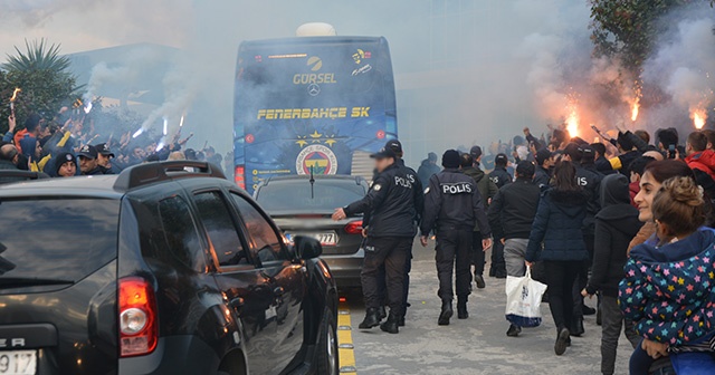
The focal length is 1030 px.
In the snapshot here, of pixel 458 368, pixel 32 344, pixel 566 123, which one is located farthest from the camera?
pixel 566 123

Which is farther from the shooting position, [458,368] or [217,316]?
[458,368]

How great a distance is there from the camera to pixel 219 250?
15.2 ft

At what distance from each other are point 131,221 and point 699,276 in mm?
2204

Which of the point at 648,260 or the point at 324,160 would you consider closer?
the point at 648,260

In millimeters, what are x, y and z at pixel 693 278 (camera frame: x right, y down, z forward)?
(1295, 351, 3955)

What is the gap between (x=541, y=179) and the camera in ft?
40.1

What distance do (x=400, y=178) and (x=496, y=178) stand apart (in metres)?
4.77

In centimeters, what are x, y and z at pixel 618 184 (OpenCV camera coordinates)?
(180, -2, 709)

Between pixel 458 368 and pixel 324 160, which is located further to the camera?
pixel 324 160

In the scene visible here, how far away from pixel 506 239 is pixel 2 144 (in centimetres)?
581

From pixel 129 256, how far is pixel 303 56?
14635mm

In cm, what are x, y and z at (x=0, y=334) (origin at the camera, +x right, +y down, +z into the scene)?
(-128, 53, 368)

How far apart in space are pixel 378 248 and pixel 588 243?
86.0 inches

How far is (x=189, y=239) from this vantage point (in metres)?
4.28

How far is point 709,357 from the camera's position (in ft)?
13.4

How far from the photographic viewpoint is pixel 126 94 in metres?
28.7

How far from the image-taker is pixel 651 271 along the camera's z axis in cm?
400

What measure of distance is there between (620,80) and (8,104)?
14.3 m

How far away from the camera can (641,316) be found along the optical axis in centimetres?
413

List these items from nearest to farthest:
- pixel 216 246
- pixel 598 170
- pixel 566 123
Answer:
pixel 216 246, pixel 598 170, pixel 566 123

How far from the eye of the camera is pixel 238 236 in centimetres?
507

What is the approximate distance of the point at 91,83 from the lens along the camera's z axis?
2716cm
